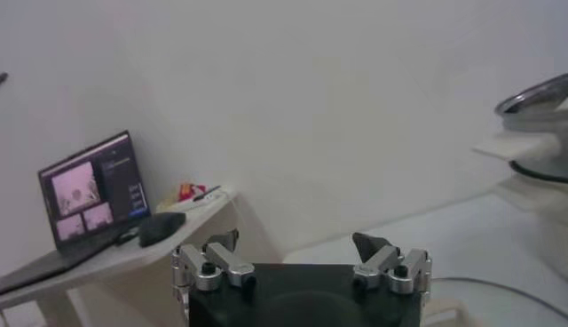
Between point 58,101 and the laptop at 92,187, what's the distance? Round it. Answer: Around 26 cm
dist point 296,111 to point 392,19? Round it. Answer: Around 28 cm
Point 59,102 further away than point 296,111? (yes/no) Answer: Yes
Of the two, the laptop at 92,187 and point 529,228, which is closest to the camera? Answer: Point 529,228
